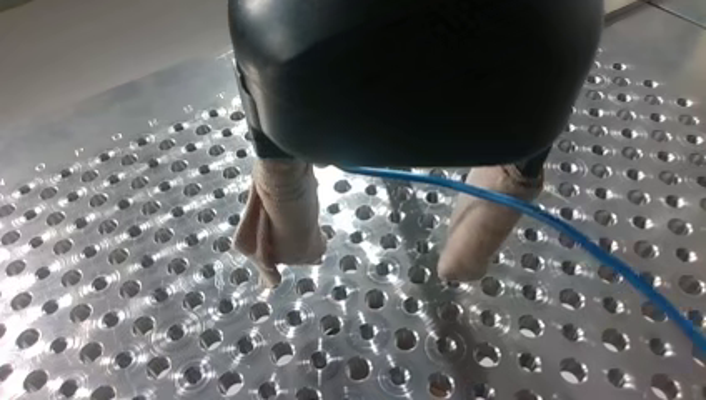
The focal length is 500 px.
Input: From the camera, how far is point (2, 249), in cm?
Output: From the lens, point (2, 249) is about 22.7 centimetres away.
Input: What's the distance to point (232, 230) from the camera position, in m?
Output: Measured from the camera, point (232, 230) is 0.224 metres away.
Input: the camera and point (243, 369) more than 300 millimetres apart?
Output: no
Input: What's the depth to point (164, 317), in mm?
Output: Looking through the camera, point (164, 317) is about 197 millimetres away.
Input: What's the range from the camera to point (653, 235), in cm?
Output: From the lens, point (653, 235) is about 20.4 centimetres away.
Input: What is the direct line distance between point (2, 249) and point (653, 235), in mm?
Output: The segment joining point (2, 249) and point (653, 235) has a length of 279 millimetres.
